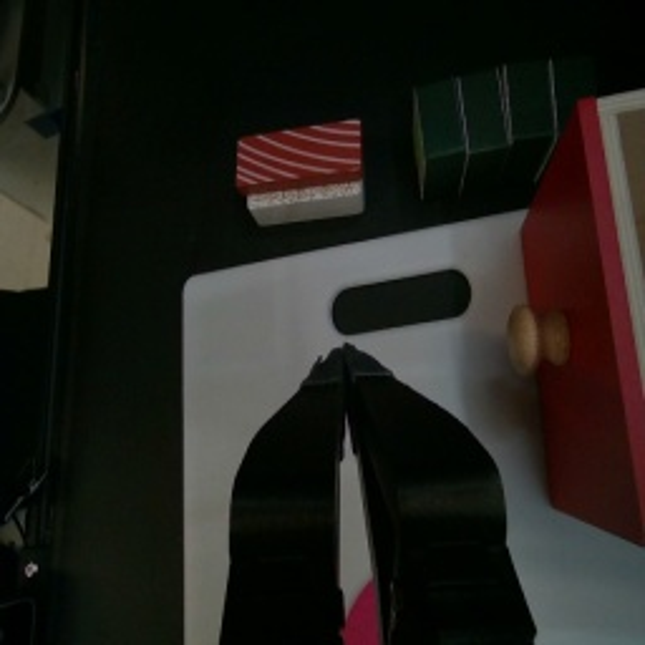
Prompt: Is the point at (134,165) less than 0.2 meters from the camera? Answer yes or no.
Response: No

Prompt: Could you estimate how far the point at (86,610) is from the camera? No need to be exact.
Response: 0.23 meters

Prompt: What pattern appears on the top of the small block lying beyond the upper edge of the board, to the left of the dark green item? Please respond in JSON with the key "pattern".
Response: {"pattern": "white stripes"}

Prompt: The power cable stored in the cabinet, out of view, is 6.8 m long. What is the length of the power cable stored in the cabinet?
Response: 6.8 m

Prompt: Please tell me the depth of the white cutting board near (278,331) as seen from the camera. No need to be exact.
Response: 0.24 meters

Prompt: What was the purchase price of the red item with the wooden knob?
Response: The price of the red item cannot be determined from the photo.

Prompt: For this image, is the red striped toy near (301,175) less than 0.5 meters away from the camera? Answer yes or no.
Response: Yes

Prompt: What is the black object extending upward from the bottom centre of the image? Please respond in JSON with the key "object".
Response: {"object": "gripper"}

